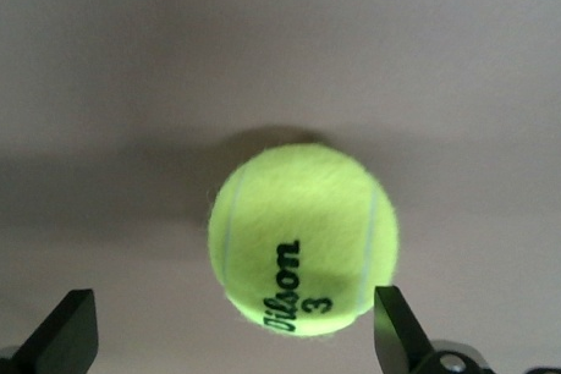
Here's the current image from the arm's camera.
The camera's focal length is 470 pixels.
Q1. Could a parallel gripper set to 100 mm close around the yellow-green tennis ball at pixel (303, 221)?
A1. Yes.

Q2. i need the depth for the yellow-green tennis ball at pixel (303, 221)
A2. 15.1 cm.

